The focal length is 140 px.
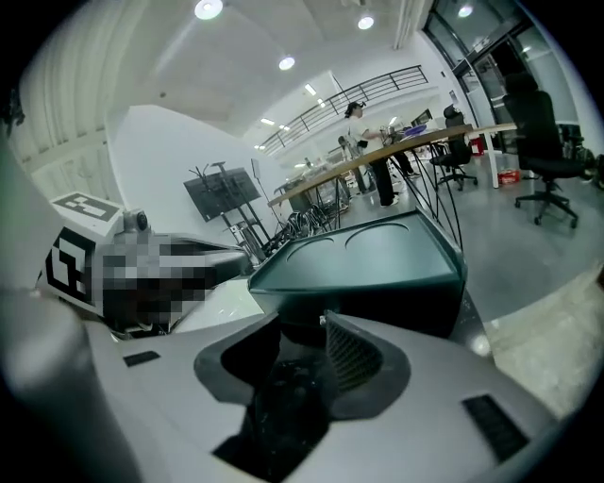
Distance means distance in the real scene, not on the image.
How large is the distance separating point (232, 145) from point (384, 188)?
10.333 ft

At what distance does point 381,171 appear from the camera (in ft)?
5.797

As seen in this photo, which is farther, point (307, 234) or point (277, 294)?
point (307, 234)

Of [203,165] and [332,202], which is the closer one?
[203,165]

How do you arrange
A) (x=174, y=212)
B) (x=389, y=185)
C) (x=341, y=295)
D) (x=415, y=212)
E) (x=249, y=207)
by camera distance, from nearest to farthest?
(x=341, y=295) < (x=415, y=212) < (x=174, y=212) < (x=389, y=185) < (x=249, y=207)

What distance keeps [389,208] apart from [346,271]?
230.3cm

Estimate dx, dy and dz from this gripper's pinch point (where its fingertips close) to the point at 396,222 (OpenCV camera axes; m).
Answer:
(0.133, -0.082, 0.064)

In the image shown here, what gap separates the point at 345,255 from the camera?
0.169 metres

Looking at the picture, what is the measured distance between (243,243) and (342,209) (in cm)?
248.7

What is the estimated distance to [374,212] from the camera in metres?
2.102

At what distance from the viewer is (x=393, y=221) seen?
0.582 feet

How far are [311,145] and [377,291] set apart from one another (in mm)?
6115

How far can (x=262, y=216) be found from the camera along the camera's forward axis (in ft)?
9.060

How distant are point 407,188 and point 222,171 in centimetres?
340.3

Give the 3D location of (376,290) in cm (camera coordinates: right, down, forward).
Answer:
(6.0, 3.9, 10.7)

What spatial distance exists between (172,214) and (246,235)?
1.853m

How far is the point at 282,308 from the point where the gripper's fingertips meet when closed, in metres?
0.078

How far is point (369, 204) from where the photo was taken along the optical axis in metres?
2.523

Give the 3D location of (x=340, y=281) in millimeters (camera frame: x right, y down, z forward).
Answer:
(36, 37, 134)

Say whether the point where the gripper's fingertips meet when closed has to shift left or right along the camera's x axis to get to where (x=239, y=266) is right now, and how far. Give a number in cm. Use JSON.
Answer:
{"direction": "left", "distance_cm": 6.1}

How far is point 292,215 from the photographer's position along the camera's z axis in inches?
106.23

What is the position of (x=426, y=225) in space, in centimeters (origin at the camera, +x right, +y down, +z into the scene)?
(14.0, -2.0, 13.2)

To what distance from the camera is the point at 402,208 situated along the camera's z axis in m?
1.754

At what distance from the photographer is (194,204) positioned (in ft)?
5.486

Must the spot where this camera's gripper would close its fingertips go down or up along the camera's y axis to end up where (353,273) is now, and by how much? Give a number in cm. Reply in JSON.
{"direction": "up", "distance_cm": 2.3}

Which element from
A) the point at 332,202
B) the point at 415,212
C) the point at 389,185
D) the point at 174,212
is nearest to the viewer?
the point at 415,212
